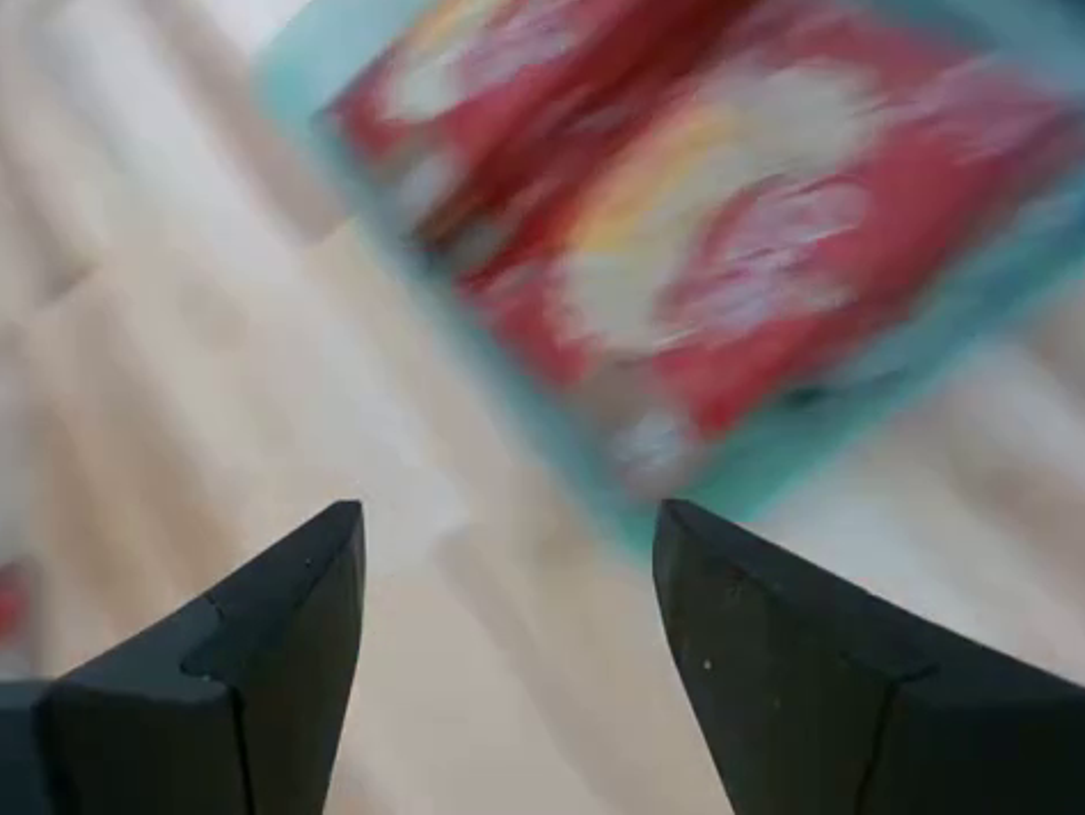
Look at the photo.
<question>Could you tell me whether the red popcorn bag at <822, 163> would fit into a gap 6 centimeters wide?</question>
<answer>No.</answer>
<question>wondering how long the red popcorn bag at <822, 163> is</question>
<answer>It's 13.9 centimeters long.</answer>
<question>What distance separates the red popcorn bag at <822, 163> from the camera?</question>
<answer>Depth: 20.5 centimeters.</answer>
